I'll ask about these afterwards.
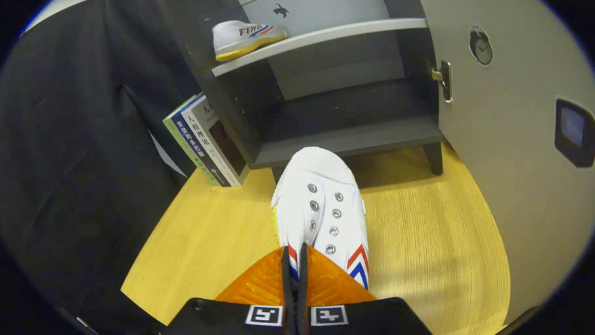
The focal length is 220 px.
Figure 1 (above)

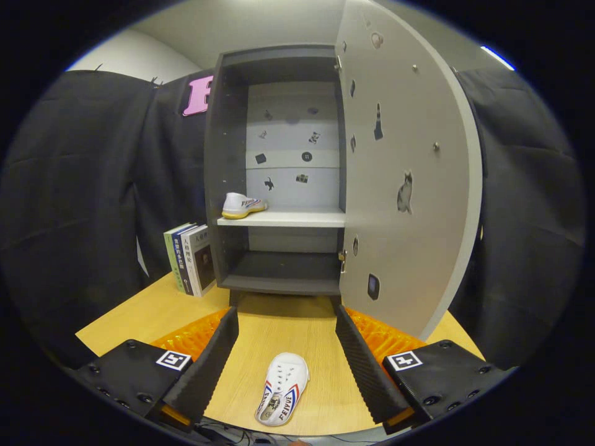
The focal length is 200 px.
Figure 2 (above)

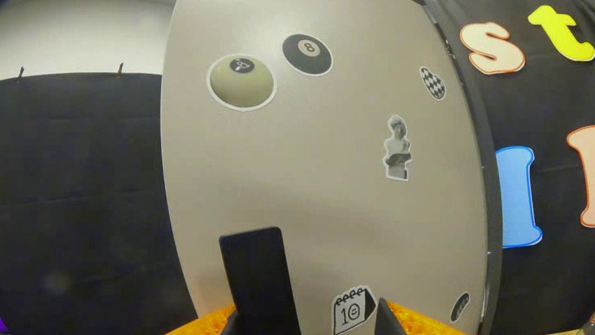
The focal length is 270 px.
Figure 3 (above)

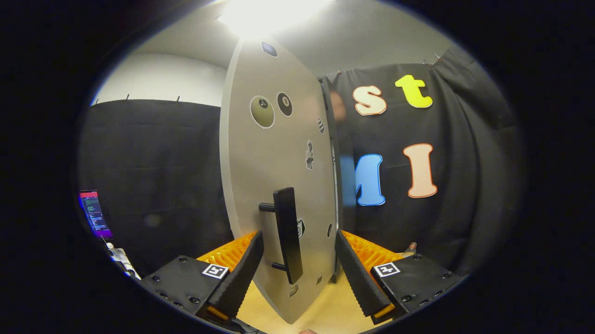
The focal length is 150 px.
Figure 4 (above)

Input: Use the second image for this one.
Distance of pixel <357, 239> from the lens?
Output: ~0.354 meters
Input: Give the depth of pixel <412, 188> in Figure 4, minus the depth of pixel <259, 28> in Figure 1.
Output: 0.280 meters
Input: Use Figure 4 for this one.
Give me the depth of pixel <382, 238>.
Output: ~0.621 meters
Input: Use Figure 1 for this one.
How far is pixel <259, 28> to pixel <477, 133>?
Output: ~0.350 meters
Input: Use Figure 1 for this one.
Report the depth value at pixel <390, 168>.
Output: ~0.380 meters
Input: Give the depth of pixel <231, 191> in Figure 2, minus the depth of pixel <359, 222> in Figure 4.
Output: -0.117 meters
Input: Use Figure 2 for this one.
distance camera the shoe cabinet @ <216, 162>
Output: ~0.464 meters
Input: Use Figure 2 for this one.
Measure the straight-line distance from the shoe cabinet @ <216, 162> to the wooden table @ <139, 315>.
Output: ~0.570 meters
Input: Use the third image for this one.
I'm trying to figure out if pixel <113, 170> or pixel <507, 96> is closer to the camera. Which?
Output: pixel <507, 96>
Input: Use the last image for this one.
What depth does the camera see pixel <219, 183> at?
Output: ~1.086 meters
